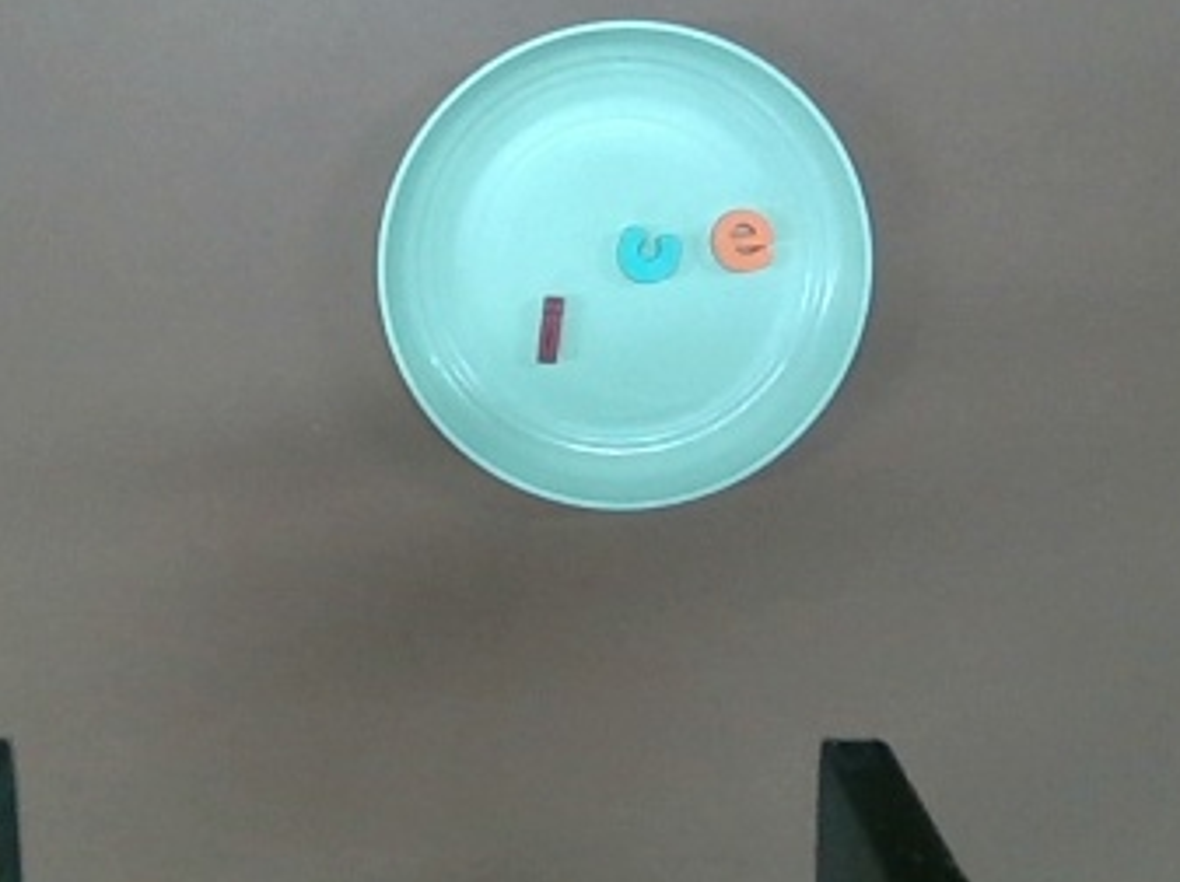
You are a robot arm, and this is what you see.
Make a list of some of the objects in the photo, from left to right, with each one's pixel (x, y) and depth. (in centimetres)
blue plate: [625, 264], 55.7 cm
blue letter: [642, 257], 55.6 cm
orange letter: [744, 243], 55.6 cm

